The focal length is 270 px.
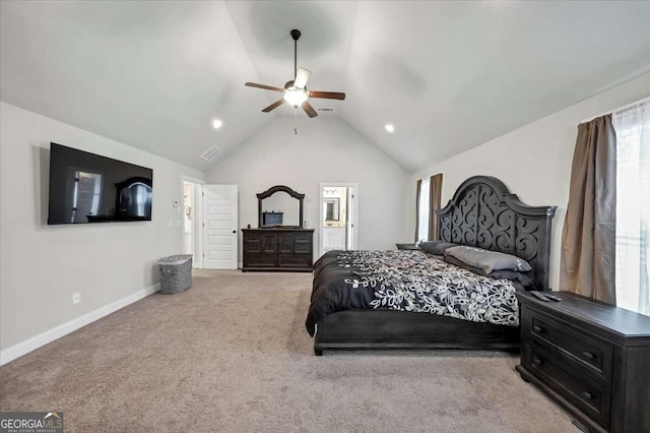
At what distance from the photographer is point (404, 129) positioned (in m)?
4.72

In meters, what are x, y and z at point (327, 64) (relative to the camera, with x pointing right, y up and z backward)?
(0.04, 2.29, -4.02)

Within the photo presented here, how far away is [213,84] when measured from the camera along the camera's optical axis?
3.95 meters

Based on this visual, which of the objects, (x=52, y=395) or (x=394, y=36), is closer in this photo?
(x=52, y=395)

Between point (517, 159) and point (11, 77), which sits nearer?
point (11, 77)

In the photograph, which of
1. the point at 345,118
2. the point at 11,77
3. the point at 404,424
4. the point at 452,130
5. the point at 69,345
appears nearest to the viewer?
the point at 404,424

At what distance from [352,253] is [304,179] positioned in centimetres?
298

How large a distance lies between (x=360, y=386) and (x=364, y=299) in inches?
27.9

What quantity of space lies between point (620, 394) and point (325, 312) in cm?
192

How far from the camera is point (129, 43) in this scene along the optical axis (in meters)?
2.62

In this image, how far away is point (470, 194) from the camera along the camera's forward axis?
13.1ft

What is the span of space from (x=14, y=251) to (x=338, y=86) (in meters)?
4.67

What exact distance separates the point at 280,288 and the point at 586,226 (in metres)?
4.07

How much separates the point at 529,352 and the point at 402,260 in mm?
1652

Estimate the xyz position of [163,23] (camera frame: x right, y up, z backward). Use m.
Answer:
(-1.62, 1.93, -2.67)

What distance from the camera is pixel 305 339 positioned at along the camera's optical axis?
9.27 feet

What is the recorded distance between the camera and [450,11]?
229 cm

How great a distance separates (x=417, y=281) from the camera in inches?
102

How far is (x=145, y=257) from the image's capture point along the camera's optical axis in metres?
4.34

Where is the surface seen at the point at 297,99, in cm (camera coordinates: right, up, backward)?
(-34, 142, -324)

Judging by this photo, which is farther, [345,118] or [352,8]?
[345,118]

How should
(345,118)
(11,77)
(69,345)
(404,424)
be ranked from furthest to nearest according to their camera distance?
(345,118), (69,345), (11,77), (404,424)

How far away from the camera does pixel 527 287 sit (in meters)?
2.72
